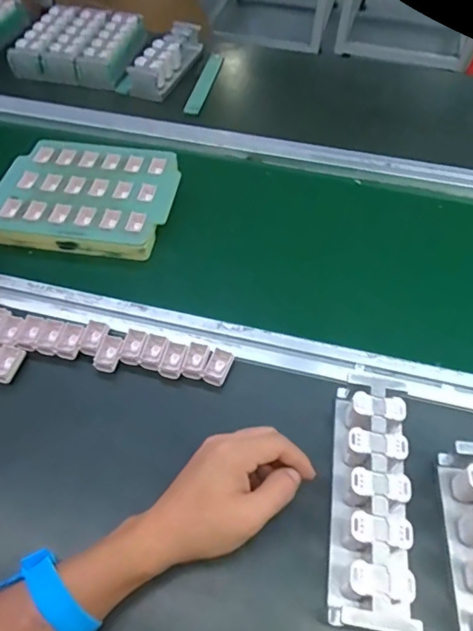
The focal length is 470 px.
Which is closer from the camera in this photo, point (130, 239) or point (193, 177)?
point (130, 239)

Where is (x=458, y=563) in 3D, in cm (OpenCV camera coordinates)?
(17.1, 19.1, 36.1)

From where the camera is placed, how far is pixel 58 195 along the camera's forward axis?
0.585 m

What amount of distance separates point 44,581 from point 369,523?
0.773 ft

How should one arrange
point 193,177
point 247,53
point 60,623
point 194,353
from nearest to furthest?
1. point 60,623
2. point 194,353
3. point 193,177
4. point 247,53

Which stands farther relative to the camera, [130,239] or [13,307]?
[130,239]

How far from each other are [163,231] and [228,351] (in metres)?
0.202

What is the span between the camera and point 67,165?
629 mm

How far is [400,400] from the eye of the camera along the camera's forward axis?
403 mm

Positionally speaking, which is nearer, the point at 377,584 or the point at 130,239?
the point at 377,584

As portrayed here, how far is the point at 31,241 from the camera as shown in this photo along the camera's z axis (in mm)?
573

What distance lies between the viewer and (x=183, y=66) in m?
0.817

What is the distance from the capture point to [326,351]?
0.482 m

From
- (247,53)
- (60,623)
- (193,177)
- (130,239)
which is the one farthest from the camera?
(247,53)

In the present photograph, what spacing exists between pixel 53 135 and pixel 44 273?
0.204m

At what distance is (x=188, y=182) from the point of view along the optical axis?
61.0cm

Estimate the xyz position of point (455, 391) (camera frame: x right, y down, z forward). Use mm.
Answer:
(214, 74, 457)

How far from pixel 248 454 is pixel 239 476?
0.017m

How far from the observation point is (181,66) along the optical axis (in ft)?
2.654

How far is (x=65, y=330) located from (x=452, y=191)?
54.9 cm

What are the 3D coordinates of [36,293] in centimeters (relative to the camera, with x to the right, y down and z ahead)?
(-22.3, -2.5, 51.7)

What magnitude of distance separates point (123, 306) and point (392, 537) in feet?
1.115

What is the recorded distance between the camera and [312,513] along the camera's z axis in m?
0.386
